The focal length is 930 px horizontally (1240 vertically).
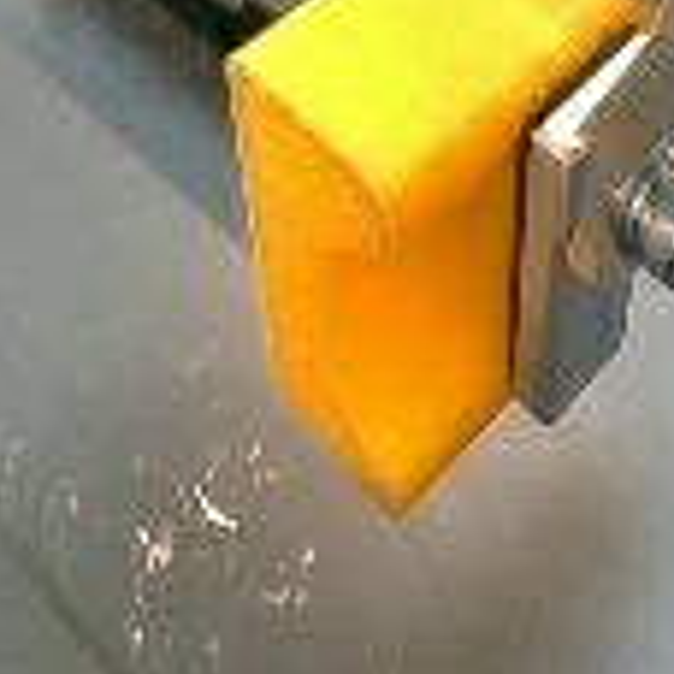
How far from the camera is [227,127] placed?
0.992 feet

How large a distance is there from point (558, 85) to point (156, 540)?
13.7 centimetres

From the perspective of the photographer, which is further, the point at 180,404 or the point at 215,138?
the point at 215,138

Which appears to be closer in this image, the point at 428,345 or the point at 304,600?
the point at 428,345

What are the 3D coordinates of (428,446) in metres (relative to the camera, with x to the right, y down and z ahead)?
(0.014, 0.013, 0.140)

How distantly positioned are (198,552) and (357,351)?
0.102 meters

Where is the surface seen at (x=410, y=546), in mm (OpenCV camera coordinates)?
(18, 37, 215)

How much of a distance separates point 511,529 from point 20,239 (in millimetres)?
158

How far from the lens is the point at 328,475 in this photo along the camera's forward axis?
0.747ft

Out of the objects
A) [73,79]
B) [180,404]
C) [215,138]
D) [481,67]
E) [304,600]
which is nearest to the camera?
[481,67]

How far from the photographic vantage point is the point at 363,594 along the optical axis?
0.209 m

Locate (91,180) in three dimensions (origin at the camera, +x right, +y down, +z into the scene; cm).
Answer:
(-7.3, -3.5, 29.3)

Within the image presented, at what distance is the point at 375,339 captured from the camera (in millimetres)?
130

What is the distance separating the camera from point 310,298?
0.427 ft

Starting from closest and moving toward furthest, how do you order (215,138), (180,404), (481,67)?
(481,67)
(180,404)
(215,138)

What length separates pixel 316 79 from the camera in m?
0.122

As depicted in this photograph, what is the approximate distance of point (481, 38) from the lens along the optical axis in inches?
4.89

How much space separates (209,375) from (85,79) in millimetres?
112

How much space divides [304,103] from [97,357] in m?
0.149

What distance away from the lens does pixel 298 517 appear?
0.728 feet

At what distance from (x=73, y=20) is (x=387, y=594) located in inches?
8.18

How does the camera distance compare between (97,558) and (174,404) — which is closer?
(97,558)

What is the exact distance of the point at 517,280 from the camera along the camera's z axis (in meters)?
0.133
